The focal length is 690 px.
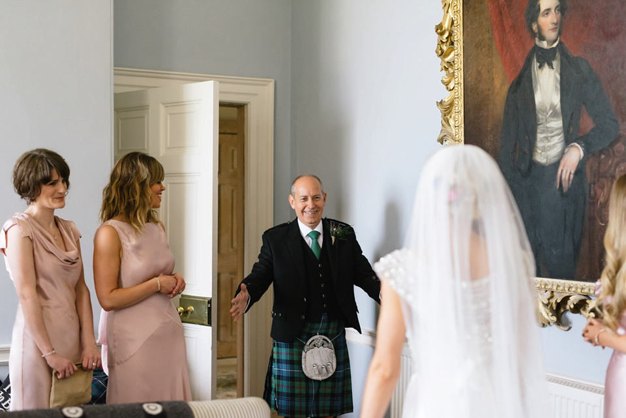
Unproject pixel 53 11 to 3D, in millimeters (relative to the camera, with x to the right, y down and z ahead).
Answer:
(-1432, -1091, 3791)

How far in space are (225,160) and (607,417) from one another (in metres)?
5.26

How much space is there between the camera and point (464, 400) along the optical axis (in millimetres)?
1745

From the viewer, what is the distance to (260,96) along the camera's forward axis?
5.03 m

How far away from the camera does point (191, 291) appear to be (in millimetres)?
3955

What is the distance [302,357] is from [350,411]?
1.34 feet

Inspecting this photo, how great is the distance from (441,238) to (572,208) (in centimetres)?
118

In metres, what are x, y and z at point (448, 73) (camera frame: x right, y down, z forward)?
(0.66, -0.66, 3.36)

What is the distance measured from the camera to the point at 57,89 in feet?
12.4

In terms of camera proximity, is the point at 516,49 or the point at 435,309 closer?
the point at 435,309

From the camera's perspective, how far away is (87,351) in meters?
2.75

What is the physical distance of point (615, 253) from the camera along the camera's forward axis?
224 centimetres

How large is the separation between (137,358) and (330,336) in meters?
1.14

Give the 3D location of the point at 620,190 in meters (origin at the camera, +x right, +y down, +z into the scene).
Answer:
(0.99, -0.06, 2.21)

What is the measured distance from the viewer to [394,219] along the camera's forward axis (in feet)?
12.8

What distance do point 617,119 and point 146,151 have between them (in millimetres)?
2822

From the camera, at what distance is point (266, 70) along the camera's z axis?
5.06 meters

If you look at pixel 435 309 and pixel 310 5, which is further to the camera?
pixel 310 5

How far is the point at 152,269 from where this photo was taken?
2994mm

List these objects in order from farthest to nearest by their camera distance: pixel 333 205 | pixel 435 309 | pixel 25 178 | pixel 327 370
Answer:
pixel 333 205 > pixel 327 370 > pixel 25 178 > pixel 435 309

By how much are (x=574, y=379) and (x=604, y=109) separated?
1076 millimetres

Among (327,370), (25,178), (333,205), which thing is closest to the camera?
(25,178)

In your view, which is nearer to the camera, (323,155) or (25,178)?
(25,178)
